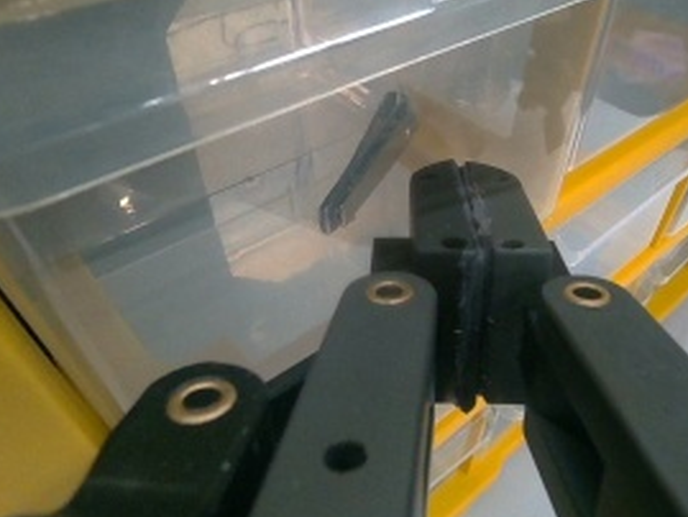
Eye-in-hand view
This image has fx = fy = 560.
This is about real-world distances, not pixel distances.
The segment joining the spot at (430, 508) and the spot at (584, 195) has a length of 0.188 meters.
The camera sees the spot at (650, 490) at a depth of 0.050 meters.
distance from the spot at (648, 354) to the spot at (581, 313) is roughly 0.011 meters
